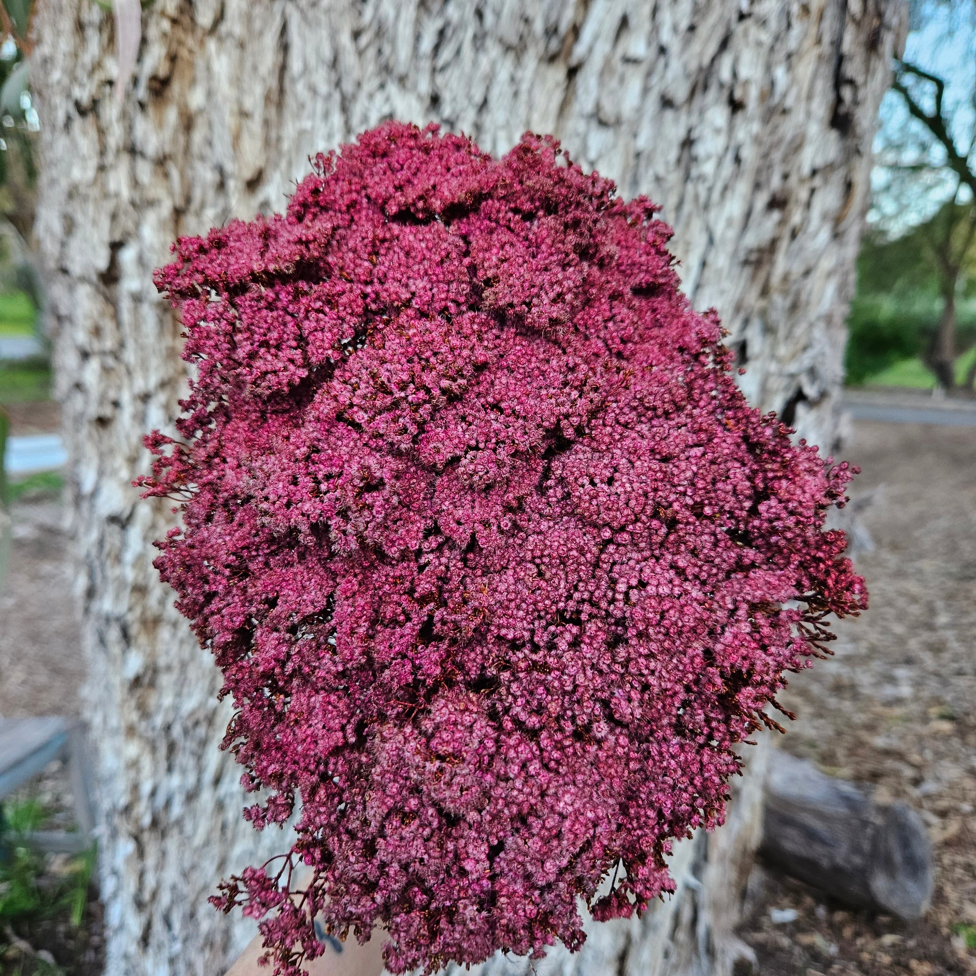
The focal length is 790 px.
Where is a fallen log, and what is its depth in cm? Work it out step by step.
Position in the image: (845, 841)
Edge pixels: (767, 788), (931, 896)
Size in pixels = √((931 - 767)² + (896 - 788)²) = 196 px
True size ≈ 48.0 cm
Depth = focal length · true size / size in pixels = 790 · 48.0 / 196 = 193.5 cm
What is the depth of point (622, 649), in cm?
91.8
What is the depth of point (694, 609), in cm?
92.0
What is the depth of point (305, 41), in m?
1.386
